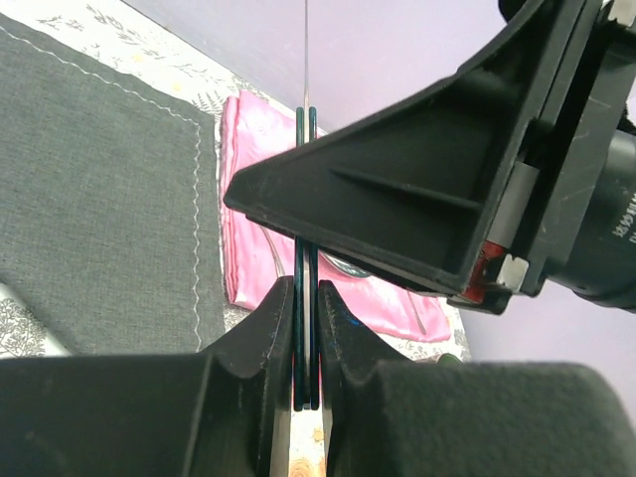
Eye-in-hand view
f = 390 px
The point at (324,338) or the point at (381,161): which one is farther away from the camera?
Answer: The point at (381,161)
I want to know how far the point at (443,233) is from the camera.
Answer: About 114 mm
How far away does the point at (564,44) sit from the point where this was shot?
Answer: About 106 mm
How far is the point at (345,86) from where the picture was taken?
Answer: About 716 mm
